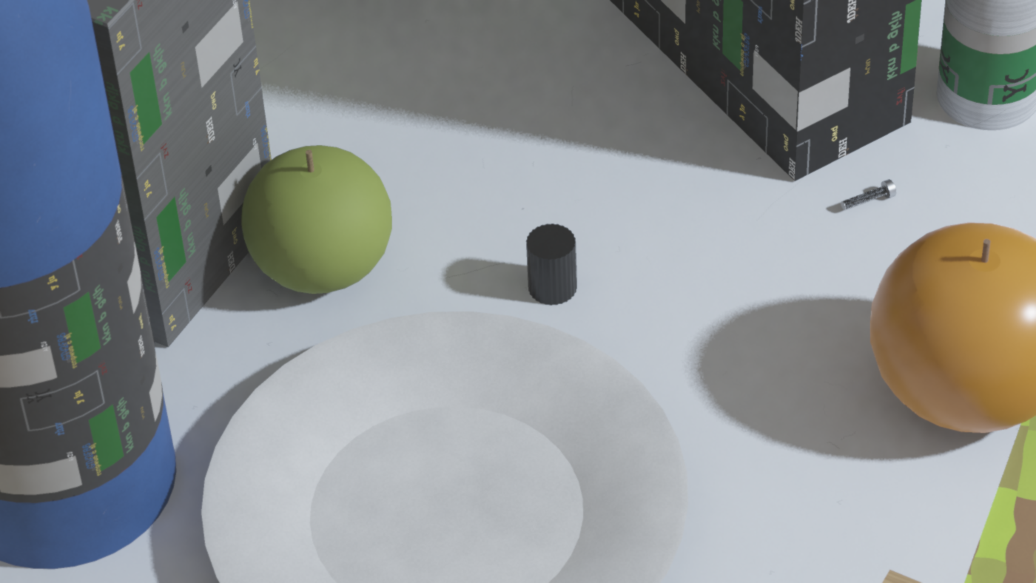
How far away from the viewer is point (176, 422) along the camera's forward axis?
113.8cm

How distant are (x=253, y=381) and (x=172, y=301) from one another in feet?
0.148

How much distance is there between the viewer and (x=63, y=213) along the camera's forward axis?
96.9 centimetres

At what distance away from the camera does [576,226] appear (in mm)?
1201

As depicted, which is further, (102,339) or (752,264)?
(752,264)

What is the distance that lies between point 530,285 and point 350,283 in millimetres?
72

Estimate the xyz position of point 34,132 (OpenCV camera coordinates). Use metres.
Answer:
(-0.155, -0.051, 0.937)

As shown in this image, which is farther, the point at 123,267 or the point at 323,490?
the point at 323,490

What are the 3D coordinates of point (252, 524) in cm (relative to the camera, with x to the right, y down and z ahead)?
(-9.9, 8.7, 108.8)

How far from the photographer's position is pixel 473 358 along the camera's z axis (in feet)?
3.740

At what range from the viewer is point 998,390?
1.075m

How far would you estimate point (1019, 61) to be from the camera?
1.203 metres

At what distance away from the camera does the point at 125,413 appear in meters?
1.054

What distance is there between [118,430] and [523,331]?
17.4 centimetres

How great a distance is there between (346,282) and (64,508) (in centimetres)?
15.8

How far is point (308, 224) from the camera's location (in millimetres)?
1142

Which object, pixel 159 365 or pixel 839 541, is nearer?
pixel 839 541
